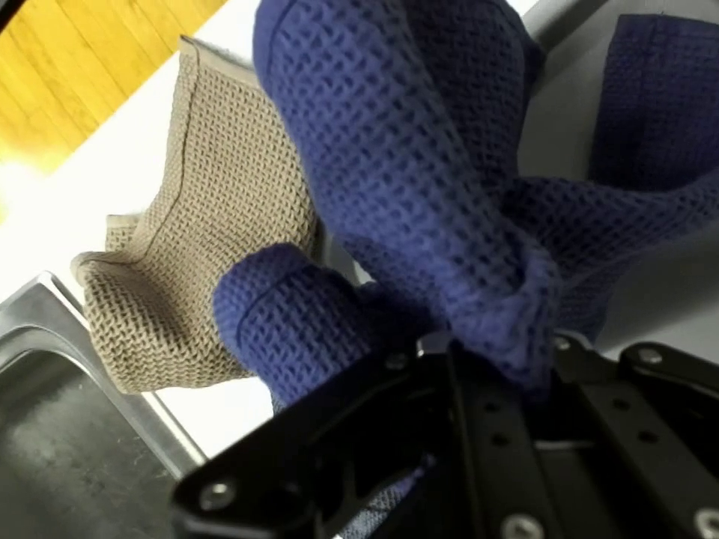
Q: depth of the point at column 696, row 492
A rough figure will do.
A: Somewhere near 73 millimetres.
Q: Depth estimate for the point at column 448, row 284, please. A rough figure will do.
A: It's roughly 120 millimetres from the lens.
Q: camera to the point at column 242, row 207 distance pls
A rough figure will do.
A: I'd say 308 millimetres.
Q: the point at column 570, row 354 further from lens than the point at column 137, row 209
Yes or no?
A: no
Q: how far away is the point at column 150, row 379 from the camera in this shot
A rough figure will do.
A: Maybe 303 millimetres.
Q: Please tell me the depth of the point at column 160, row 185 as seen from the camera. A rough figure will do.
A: The camera is 347 millimetres from the point at column 160, row 185.
